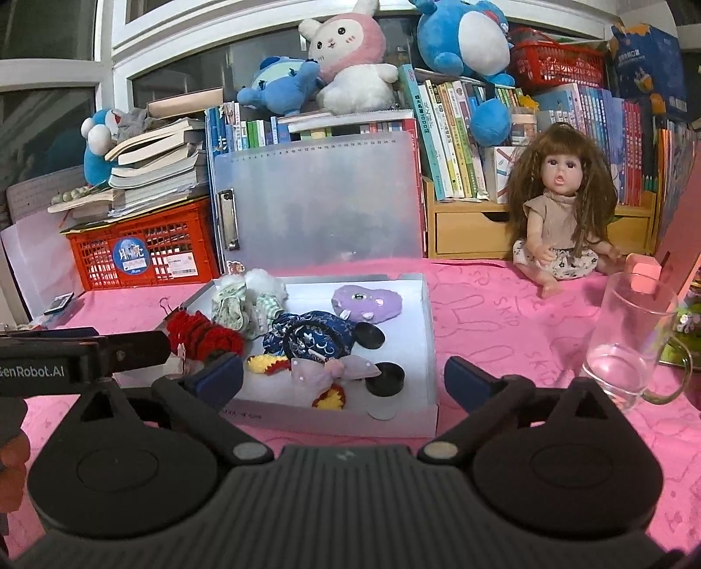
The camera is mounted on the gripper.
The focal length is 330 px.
Question: Which is farther from the spot the photo was taken from, the purple plush at pixel (x=354, y=303) or the white box at pixel (x=410, y=413)?
Answer: the purple plush

Question: What is the longest dimension of the purple plush at pixel (x=354, y=303)? A rough figure will do.
Answer: 8 centimeters

